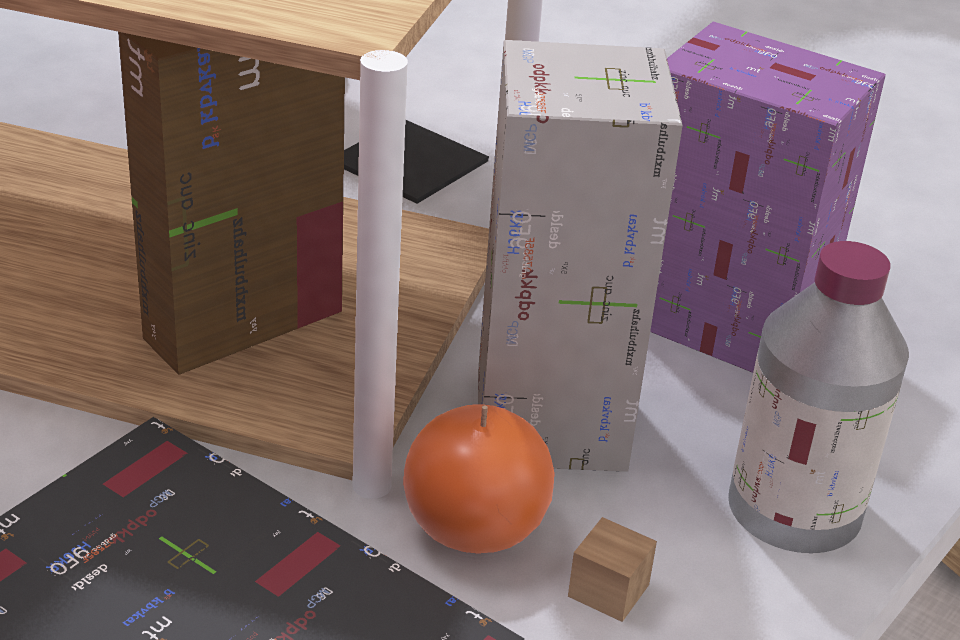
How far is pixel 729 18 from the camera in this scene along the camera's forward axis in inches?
47.26

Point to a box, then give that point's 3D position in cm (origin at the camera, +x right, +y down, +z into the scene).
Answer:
[756,183], at (13.8, -6.8, 77.4)

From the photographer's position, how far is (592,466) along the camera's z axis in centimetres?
75.9

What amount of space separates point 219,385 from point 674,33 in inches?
21.32

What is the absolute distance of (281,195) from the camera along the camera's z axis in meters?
0.766

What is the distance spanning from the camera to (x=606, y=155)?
65.7 cm

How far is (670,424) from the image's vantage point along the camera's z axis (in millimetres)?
794

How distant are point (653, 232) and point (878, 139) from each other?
1.418 feet

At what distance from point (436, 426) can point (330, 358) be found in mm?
129

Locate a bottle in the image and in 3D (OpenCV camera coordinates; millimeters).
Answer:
(820, 406), at (148, 38, 674)

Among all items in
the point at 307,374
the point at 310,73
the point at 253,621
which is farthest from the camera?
the point at 307,374

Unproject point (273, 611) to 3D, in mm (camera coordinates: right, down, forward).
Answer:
(-86, 122, 648)

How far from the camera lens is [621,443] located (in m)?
0.750

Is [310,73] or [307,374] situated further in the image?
[307,374]

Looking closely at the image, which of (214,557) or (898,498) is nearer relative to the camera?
(214,557)

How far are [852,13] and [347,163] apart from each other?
0.471 metres

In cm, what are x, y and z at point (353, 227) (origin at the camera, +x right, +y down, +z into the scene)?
(-7.4, -5.4, 90.6)

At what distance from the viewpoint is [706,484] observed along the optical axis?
2.486 ft

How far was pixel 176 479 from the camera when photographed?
0.710 metres
